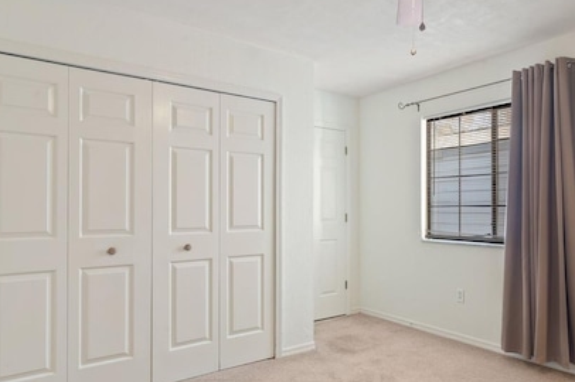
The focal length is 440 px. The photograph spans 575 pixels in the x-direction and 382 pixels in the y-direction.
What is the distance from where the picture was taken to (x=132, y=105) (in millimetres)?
2963

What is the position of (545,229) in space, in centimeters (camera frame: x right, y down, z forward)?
(176, 26, 277)

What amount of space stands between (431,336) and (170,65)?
3.09 meters

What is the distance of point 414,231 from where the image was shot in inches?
164

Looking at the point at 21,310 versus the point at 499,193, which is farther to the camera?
the point at 499,193

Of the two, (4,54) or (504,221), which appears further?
(504,221)

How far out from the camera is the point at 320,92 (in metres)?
4.67

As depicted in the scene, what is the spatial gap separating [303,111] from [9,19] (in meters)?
1.93

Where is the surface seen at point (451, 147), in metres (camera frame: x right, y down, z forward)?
(1.52, -0.40, 3.90)

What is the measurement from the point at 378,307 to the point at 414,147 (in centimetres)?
174

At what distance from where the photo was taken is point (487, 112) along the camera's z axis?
140 inches

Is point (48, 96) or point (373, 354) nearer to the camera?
point (48, 96)

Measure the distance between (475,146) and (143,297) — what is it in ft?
9.40

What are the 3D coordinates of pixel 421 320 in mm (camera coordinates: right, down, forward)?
(1297, 1251, 4036)

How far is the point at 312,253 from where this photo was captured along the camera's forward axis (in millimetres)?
3666

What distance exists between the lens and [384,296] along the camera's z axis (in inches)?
177

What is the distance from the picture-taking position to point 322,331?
410 cm

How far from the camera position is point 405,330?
4.04m

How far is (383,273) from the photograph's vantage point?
4534 millimetres

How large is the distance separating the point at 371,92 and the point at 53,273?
3368 mm

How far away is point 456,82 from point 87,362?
3.49 metres
